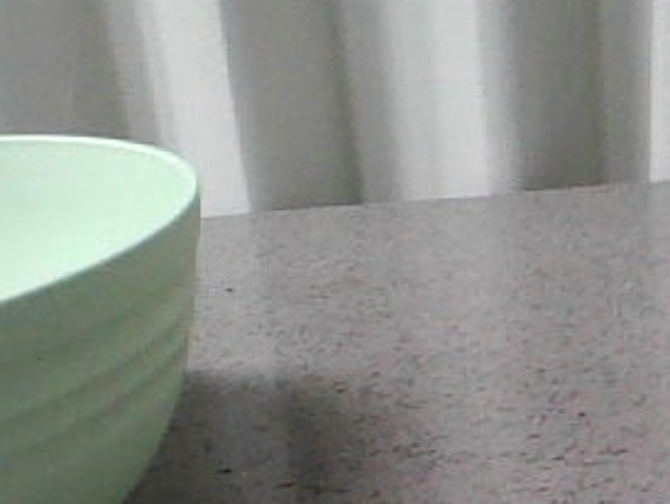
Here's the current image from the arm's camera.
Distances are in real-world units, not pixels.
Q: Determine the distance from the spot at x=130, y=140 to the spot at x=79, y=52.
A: ~5.3 cm
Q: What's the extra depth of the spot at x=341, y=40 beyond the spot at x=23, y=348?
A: ~42.2 cm
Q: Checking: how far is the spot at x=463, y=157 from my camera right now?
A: ~65.6 cm
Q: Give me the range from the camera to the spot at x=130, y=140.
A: ~69.5 cm
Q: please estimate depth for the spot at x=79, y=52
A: ~68.1 cm
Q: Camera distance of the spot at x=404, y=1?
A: ~64.1 cm
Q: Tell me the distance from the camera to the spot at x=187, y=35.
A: ~65.2 cm
